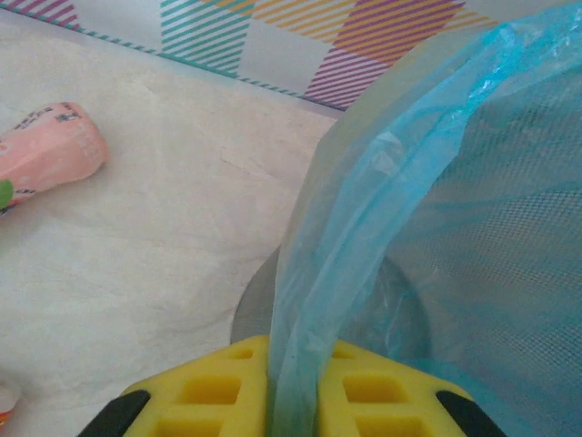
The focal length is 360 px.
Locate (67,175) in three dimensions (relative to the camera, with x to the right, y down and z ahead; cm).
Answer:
(-18.9, -3.8, 30.5)

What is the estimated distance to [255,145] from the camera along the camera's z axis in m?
0.406

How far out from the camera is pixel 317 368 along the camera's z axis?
0.226 feet

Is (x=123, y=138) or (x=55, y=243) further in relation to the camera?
(x=123, y=138)

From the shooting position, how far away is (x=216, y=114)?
0.401 metres

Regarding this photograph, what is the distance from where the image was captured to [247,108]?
0.415 meters

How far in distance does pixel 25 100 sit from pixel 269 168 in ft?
0.818

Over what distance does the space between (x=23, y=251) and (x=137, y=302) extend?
107mm

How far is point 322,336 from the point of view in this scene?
6.8 cm

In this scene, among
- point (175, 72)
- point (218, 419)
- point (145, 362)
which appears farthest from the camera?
point (175, 72)

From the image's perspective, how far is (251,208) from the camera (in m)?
0.385

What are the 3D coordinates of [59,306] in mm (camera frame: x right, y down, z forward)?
(-199, 76, 310)

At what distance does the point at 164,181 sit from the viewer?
14.34 inches

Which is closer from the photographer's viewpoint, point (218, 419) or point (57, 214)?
point (218, 419)

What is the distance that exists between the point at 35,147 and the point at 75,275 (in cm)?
11.5

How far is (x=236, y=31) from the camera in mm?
369

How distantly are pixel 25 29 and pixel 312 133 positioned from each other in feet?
1.048
